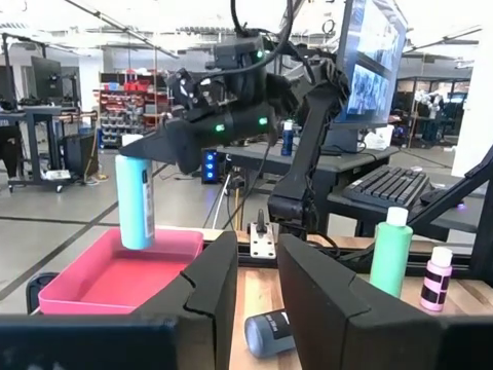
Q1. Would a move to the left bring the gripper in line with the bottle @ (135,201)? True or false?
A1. True.

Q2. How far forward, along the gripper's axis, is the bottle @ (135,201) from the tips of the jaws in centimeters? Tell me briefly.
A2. Approximately 32.6 centimetres.

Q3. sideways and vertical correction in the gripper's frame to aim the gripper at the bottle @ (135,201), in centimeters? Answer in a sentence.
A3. Move the gripper 13.9 centimetres left and 11.9 centimetres down.

